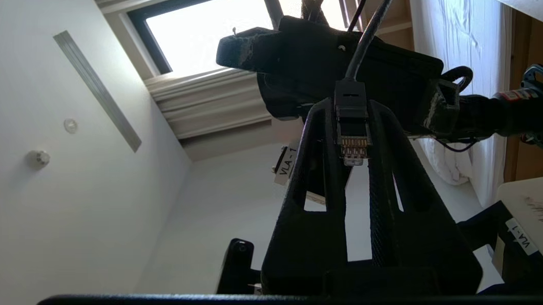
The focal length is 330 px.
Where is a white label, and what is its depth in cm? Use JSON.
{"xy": [522, 239], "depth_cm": 29.8}
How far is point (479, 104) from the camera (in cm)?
59.1
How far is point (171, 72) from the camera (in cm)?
275.2
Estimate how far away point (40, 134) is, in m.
1.680
